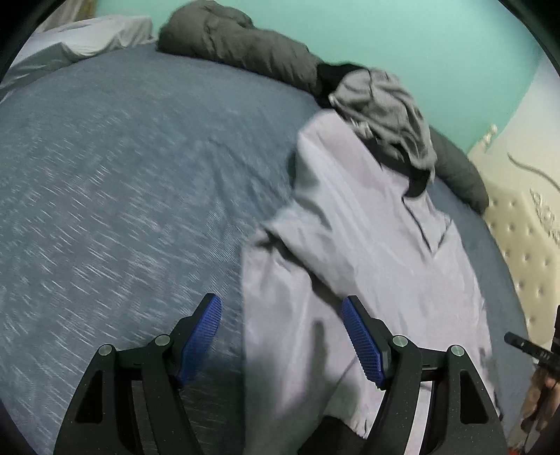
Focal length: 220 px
estimated depth of the spot at (162, 341): 6.4 cm
the crumpled grey garment located at (385, 102) observed depth: 42.8 cm
the spot at (150, 307) camera range: 10.4 cm
lavender long-sleeved shirt in frame: Yes
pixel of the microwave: Not visible
measured distance the spot at (266, 119) to the blue bed located at (122, 195): 27.6 cm
